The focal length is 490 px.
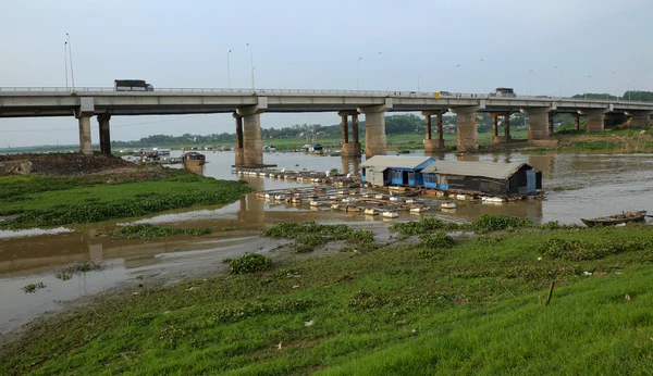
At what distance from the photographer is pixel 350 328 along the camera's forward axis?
413 inches

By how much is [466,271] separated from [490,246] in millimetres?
4132

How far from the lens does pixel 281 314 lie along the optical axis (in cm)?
1216

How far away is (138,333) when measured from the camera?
11.9 metres

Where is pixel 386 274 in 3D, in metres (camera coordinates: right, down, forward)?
(1.93, 2.77, 15.59)

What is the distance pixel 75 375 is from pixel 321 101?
237 ft

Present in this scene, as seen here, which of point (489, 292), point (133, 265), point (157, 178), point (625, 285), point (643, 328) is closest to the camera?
point (643, 328)

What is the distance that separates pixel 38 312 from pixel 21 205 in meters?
25.6

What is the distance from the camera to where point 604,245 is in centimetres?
1648

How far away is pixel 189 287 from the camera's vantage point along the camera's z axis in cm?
1659

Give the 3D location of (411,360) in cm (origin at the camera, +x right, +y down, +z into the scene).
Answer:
(127, 257, 725)

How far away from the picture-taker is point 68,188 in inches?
1807

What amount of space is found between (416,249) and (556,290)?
8.85 meters

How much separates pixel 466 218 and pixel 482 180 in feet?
29.2

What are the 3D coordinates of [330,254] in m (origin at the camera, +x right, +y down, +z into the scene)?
(0.16, 2.83, 20.62)

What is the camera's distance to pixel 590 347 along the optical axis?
659 cm

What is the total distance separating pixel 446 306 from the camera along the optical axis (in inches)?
450

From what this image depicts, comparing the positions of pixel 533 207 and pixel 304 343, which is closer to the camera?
pixel 304 343

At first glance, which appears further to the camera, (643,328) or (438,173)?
(438,173)

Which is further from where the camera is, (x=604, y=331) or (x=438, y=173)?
(x=438, y=173)

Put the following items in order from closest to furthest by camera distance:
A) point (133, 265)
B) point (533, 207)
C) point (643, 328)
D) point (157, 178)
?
point (643, 328), point (133, 265), point (533, 207), point (157, 178)

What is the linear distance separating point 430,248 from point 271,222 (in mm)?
14172

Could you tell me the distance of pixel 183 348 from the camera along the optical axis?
10297 millimetres
